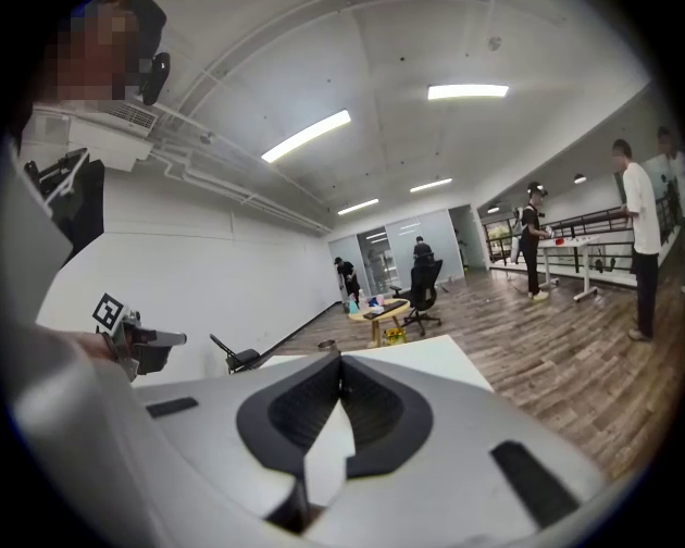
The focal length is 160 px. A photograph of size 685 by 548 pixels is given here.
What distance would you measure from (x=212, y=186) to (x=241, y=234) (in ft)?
3.55

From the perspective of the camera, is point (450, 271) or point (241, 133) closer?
point (241, 133)

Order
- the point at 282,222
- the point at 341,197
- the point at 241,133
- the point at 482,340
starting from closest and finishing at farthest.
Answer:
1. the point at 482,340
2. the point at 241,133
3. the point at 282,222
4. the point at 341,197

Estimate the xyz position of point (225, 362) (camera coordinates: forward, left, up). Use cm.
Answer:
(192.8, 170.5, -130.4)

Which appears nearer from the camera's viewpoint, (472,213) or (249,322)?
(249,322)

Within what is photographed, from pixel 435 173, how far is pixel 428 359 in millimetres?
5994

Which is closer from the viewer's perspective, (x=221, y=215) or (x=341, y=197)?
(x=221, y=215)

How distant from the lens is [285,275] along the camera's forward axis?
3.77 metres

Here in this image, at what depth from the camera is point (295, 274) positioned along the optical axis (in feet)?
13.61

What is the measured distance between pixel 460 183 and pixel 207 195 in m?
6.96

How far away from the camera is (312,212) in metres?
5.38

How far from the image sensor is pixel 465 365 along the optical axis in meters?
0.41

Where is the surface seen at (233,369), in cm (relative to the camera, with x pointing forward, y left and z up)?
(152.7, 125.4, -110.1)

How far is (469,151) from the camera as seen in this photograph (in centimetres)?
324.1

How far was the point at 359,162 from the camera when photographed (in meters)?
3.75

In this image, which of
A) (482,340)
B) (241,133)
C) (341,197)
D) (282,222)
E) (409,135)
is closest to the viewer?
(482,340)

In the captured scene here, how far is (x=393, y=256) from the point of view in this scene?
541.4cm

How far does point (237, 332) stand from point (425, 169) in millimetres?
6349

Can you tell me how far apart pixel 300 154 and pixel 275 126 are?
39.78 inches

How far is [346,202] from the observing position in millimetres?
5597

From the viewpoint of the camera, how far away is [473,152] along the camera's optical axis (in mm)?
3099

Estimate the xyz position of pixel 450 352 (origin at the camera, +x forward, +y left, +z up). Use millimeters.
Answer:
(502, -393, -287)

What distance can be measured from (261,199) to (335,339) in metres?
2.89
